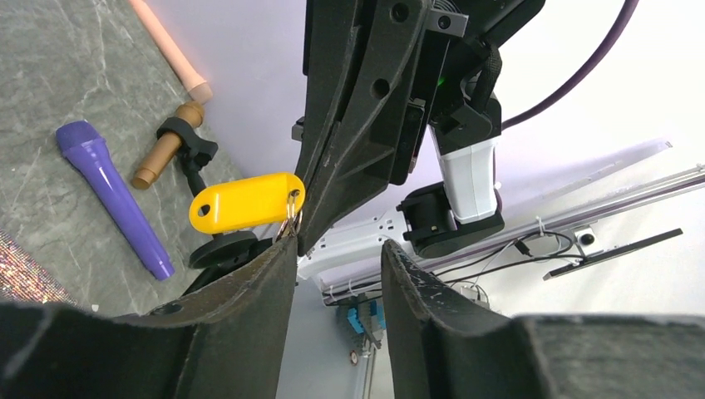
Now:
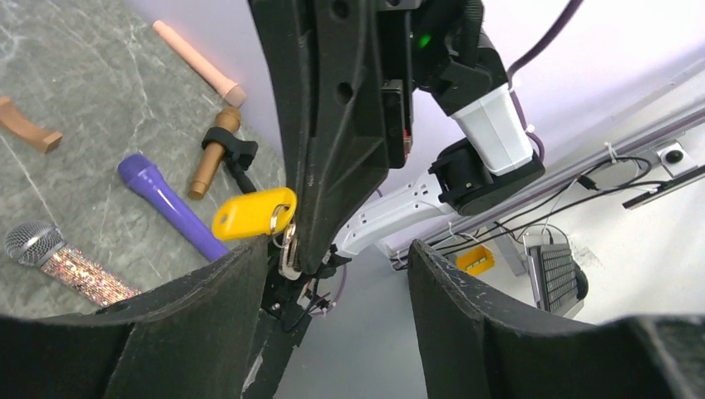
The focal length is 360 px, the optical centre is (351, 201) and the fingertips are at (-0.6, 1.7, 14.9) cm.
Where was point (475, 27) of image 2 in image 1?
[493, 77]
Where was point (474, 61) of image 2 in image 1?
[482, 108]
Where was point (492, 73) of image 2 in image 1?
[492, 123]
